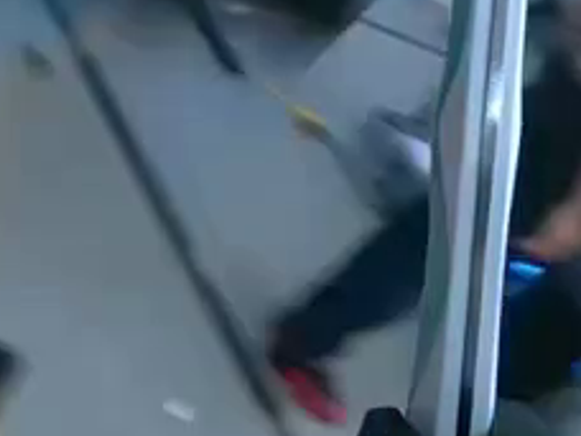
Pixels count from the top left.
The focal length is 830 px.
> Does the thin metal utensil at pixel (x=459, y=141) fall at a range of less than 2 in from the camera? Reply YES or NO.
NO.
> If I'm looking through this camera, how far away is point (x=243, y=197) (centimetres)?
267 cm.
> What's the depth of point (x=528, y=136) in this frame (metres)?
1.77 m.
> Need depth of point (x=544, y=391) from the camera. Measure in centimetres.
265 cm.
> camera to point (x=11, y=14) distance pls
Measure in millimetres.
2535 mm.
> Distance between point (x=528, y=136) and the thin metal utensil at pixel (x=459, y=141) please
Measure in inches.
69 in.
